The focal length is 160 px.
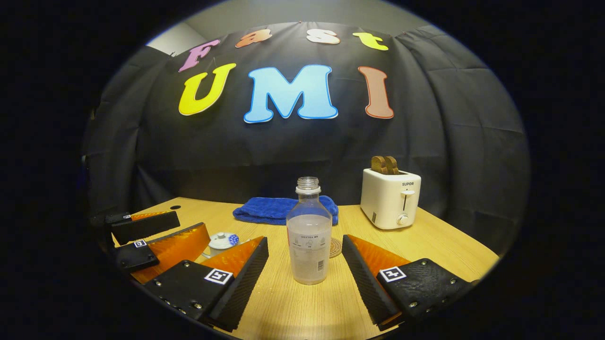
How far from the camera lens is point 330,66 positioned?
20.37 inches

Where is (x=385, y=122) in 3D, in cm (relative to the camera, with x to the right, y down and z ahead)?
(35.1, -25.0, 54.3)

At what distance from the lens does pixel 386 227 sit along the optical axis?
1.083ft

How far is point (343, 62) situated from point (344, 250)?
81.2cm

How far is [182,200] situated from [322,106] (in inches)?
33.08

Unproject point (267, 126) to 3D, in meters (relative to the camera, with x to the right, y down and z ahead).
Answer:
(-0.142, -0.209, 0.550)

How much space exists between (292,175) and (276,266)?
1.302ft

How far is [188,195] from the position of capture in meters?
0.590

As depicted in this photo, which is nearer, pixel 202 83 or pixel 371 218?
pixel 371 218

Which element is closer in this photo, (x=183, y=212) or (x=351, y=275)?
(x=351, y=275)

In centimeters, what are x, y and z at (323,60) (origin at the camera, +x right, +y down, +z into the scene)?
(9.5, -61.1, 51.5)

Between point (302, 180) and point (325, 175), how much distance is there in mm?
408

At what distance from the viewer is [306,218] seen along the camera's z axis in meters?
0.167

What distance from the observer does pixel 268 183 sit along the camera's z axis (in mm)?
590

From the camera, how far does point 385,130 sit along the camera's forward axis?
0.547 meters

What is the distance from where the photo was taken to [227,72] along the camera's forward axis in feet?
1.666

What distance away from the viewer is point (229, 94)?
0.529m

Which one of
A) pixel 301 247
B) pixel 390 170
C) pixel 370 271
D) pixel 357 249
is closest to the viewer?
pixel 370 271

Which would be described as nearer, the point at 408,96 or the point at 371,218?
the point at 371,218

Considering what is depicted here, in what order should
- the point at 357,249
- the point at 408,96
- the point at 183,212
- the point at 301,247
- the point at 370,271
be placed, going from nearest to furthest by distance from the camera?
the point at 370,271 < the point at 357,249 < the point at 301,247 < the point at 183,212 < the point at 408,96

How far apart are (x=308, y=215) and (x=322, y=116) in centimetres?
48.6

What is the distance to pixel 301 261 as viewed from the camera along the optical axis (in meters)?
0.170

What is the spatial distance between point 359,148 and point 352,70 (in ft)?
1.437
